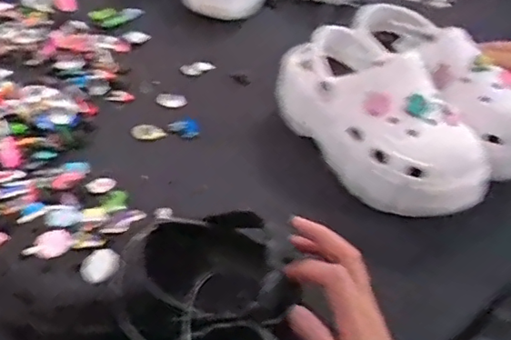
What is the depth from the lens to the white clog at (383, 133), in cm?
61.4
